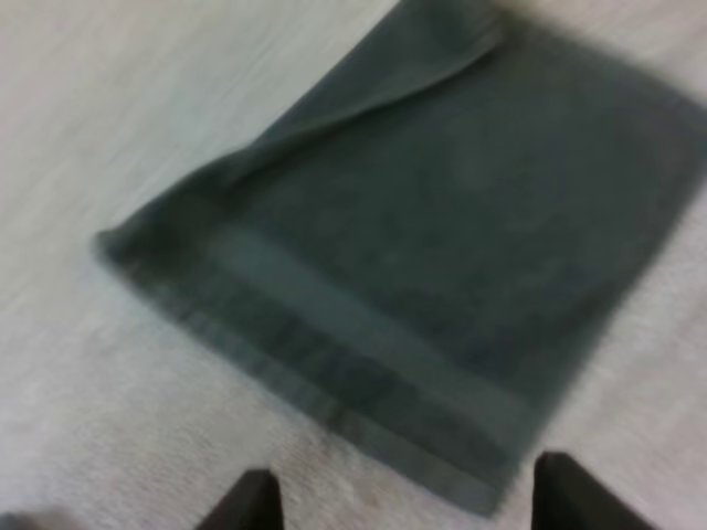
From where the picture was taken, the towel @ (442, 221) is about 0.37 meters away.
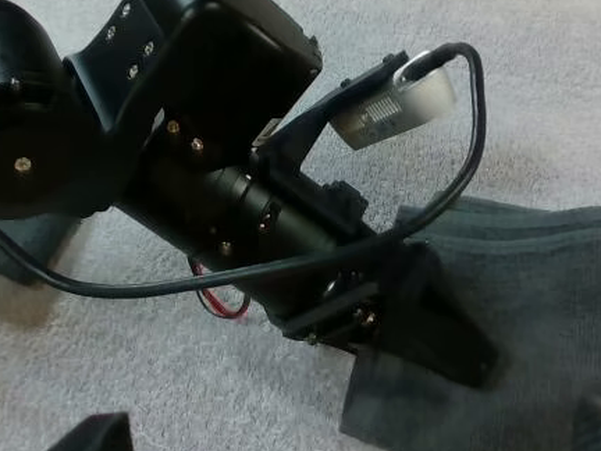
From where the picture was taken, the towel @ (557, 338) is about 0.42 meters away.
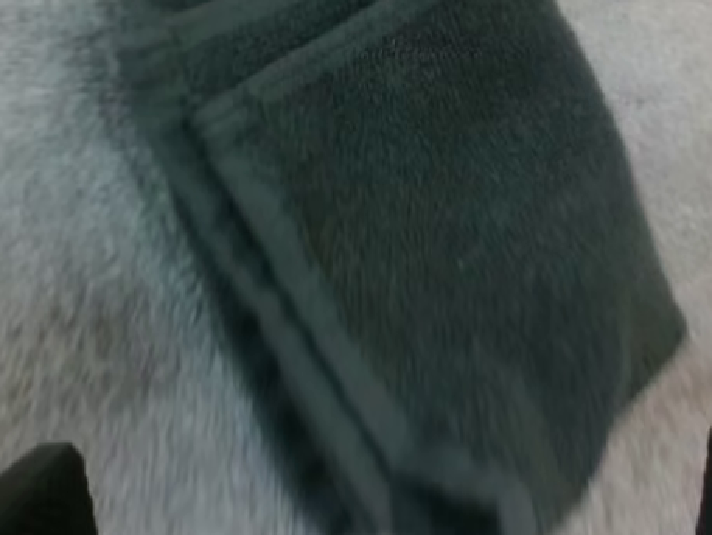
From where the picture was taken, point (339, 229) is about 0.19 meters away.
